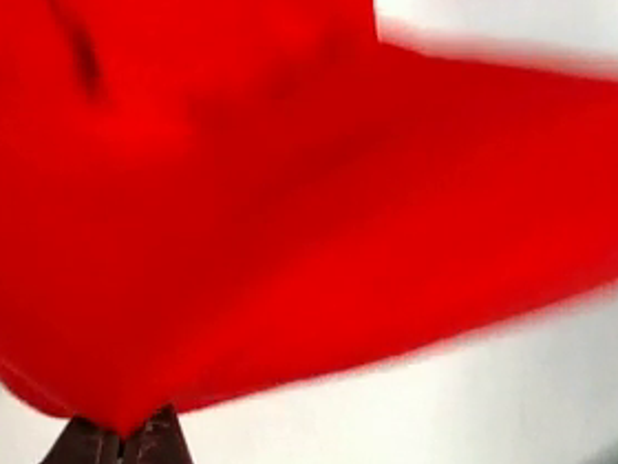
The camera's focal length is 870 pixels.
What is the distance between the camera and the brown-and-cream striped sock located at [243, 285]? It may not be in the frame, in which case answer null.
null

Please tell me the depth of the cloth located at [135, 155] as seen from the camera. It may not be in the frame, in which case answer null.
about 0.300 metres

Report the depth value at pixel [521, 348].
about 0.494 metres

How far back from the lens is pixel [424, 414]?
about 0.454 metres

